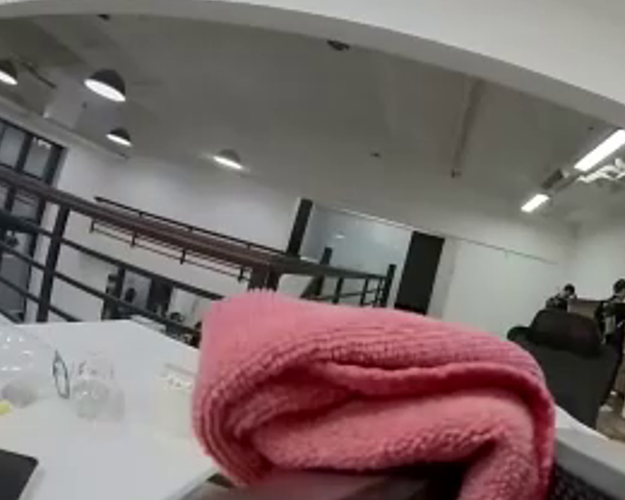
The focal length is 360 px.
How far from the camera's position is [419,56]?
5.291ft

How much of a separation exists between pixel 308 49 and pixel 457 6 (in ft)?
9.648

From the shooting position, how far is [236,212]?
19.540 ft

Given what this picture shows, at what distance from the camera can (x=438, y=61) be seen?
1.585 meters

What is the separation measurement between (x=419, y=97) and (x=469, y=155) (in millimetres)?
1268

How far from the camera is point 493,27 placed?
139.2cm

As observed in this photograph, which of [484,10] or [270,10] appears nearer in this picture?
[484,10]

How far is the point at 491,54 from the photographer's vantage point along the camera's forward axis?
1.379 meters

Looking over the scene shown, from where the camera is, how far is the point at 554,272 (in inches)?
179.29

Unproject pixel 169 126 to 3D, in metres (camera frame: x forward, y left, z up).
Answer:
(6.075, 2.356, 1.890)

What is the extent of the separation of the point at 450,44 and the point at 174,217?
5.574 m

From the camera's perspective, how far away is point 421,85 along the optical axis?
13.231ft

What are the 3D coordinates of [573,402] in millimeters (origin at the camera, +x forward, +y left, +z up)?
(1161, -1015, -675)

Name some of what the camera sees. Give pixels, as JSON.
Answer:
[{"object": "cloth", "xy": [376, 385]}]

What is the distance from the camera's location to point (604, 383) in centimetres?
110.2

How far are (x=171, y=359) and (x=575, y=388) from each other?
4.732ft
